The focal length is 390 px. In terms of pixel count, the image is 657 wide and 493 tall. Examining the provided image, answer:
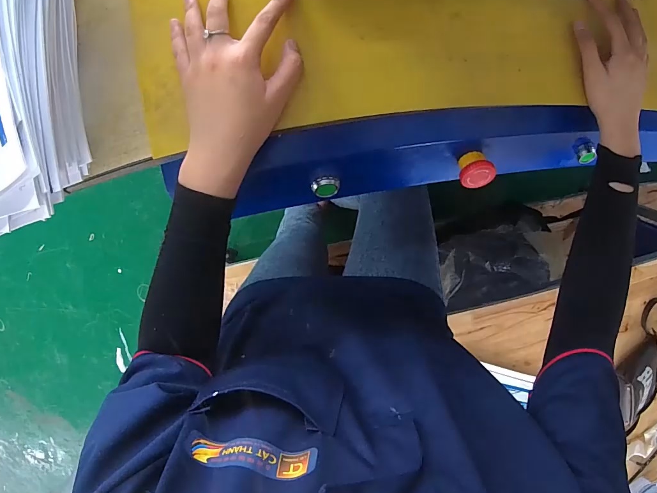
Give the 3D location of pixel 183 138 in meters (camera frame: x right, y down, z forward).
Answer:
(-0.125, -0.095, 0.317)

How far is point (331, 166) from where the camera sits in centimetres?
38.1

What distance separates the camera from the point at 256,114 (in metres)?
0.28

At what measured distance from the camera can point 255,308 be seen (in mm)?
514

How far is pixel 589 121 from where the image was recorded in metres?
0.33

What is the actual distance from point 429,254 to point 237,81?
459mm

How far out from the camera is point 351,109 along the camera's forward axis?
319mm

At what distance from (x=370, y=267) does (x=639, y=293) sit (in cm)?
63.5

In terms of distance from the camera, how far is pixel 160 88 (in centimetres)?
30.3

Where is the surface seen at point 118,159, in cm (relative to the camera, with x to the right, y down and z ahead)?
(-19.2, -8.4, 32.0)

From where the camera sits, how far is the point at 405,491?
0.19m

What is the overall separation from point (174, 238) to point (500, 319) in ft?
1.99

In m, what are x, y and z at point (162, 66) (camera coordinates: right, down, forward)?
(-0.143, -0.160, 0.296)

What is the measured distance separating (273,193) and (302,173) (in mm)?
42

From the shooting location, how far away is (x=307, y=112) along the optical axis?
1.045 feet

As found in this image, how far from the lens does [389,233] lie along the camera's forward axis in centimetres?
64.5
